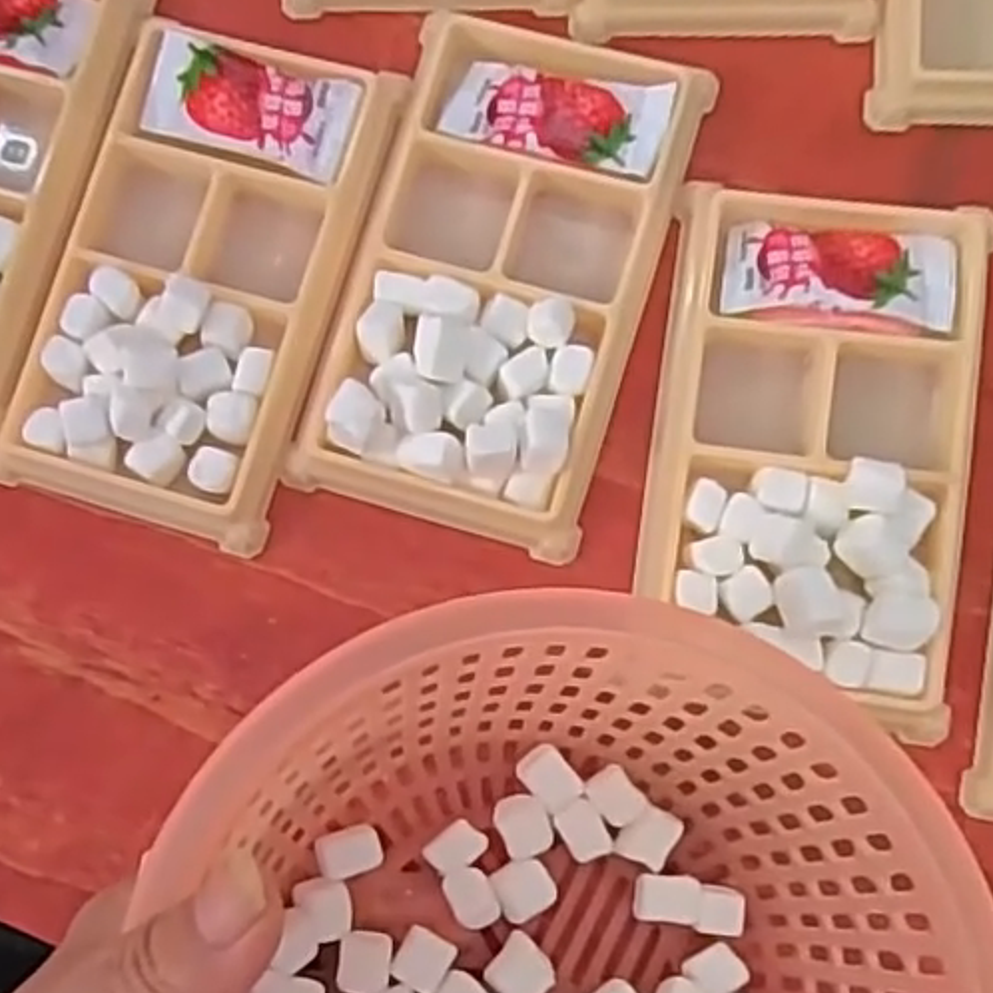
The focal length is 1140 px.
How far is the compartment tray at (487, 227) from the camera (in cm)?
29.4
